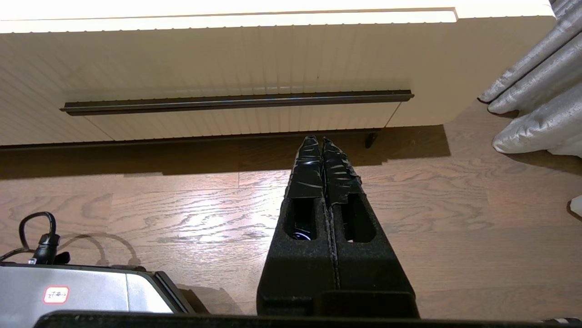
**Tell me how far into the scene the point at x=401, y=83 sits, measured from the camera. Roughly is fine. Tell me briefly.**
I'd say 0.48 meters.

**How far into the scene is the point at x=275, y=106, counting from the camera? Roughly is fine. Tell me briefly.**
About 0.51 meters from the camera.

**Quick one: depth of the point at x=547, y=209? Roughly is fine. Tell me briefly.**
0.72 meters, roughly.

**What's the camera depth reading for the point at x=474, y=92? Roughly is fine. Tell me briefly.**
It's roughly 0.53 meters from the lens.

